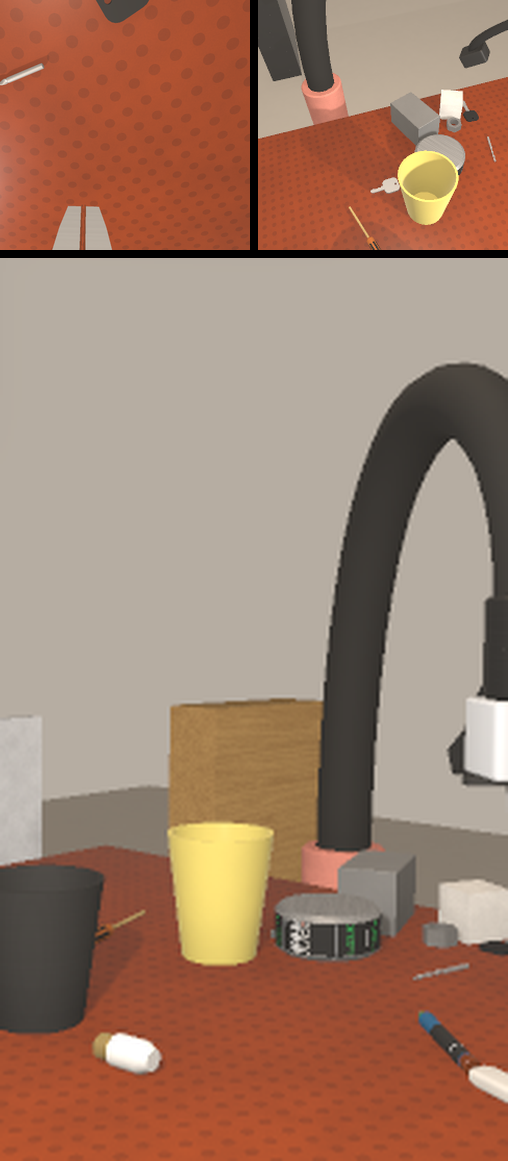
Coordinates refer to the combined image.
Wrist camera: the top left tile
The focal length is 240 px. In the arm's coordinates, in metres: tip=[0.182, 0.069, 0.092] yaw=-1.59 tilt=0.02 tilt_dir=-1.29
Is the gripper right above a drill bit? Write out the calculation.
Drill bit: at (8, 80)
Going straight down, the gripper lands at: (84, 128)
Error right in the image ~ -0.048 m
Error up in the image ~ 0.036 m
Image right, in the arm's axes = (cos(yaw), sin(yaw)) = (cos(-1.59), sin(-1.59)) = (-0.019, -1.000)
Image up, in the arm's axes = (-sin(yaw), cos(yaw)) = (1.000, -0.019)
Move = error right * image right + error up * image up = -0.048 * (-0.019, -1.000) + 0.036 * (1.000, -0.019) = (0.037, 0.047) m
Target = tip + move = (0.182, 0.069) + (0.037, 0.047) = (0.219, 0.116) m
Length of the move = sqrt(0.037**2 + 0.047**2) = 0.060 m
Lined up (within 0.02 m)? 0.060 >= 0.02, so no
